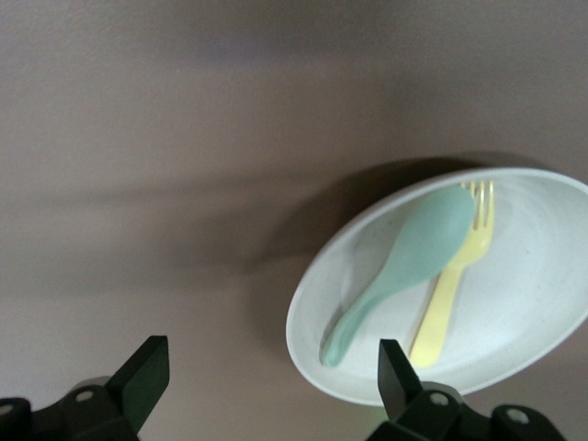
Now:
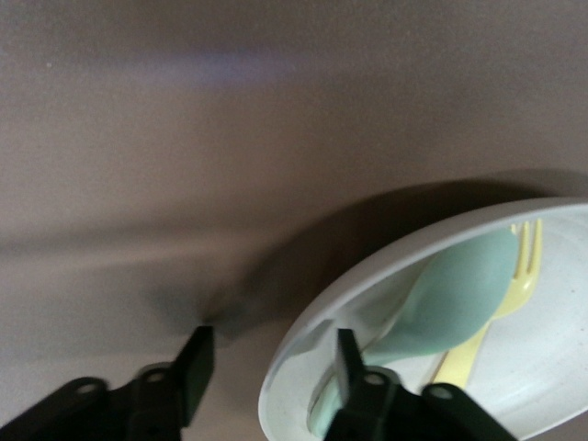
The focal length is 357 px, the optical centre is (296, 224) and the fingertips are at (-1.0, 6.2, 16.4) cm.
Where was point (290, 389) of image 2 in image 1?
[307, 322]
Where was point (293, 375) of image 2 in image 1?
[310, 306]
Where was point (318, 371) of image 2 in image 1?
[329, 310]
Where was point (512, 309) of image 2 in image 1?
[476, 257]
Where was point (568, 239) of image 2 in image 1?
[517, 206]
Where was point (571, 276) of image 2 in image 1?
[524, 238]
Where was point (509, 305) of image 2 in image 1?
[473, 254]
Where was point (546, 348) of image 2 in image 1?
[511, 304]
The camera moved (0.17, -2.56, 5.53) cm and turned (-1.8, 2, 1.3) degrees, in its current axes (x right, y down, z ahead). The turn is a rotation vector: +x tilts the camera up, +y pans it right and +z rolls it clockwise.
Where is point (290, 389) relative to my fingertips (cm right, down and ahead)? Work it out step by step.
Same point in image 1: (307, 322)
Lens distortion: small
Corrected for the turn = (307, 322) rotated by (1.8, -2, -1.3) degrees = (297, 310)
Shift in y = 310 - 389 = -79 px
Pixels from centre = 310 - 224 = 86 px
Depth = (focal length * move down - pixels from centre * move ahead) / shift = (357 * (-2.56) - 86 * 5.53) / (-79) = (-913.92 - 475.58) / (-79) = -1389.5 / (-79) = 17.6 cm
Right of the camera = (x - centre x) * depth / focal length = (290 - 296) * 17.6 / 357 = -0.3 cm
Down from the camera = (y - centre y) * depth / focal length = (389 - 224) * 17.6 / 357 = 8.1 cm
From the fingertips = (right, down, depth) - fingertips = (-0.3, 8.1, 17.6) - (-1.0, 6.2, 16.4) = (0.7, 1.9, 1.2) cm
Between the fingers? no
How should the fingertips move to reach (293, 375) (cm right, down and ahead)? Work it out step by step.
Same point in image 1: (310, 306)
Lens distortion: small
Corrected for the turn = (310, 306) rotated by (1.8, -2, -1.3) degrees = (299, 294)
Shift in y = 294 - 375 = -81 px
Pixels from centre = 294 - 224 = 70 px
Depth = (focal length * move down - pixels from centre * move ahead) / shift = (357 * (-2.56) - 70 * 5.53) / (-81) = (-913.92 - 387.1) / (-81) = -1301.02 / (-81) = 16.1 cm
Right of the camera = (x - centre x) * depth / focal length = (293 - 296) * 16.1 / 357 = -0.1 cm
Down from the camera = (y - centre y) * depth / focal length = (375 - 224) * 16.1 / 357 = 6.8 cm
From the fingertips = (right, down, depth) - fingertips = (-0.1, 6.8, 16.1) - (-1.0, 6.2, 16.4) = (0.9, 0.6, -0.3) cm
Between the fingers? yes
